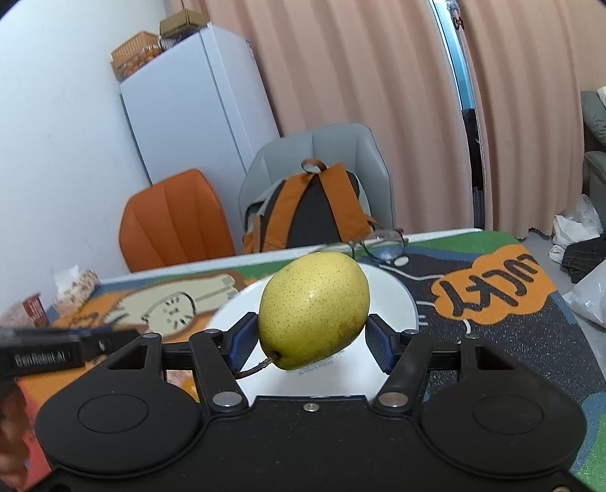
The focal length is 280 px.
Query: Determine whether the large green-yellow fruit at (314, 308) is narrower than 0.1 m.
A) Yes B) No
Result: A)
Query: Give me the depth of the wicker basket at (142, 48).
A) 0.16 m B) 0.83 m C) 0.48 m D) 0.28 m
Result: B)
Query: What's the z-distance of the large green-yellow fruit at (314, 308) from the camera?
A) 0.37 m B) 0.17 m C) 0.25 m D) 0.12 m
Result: D)
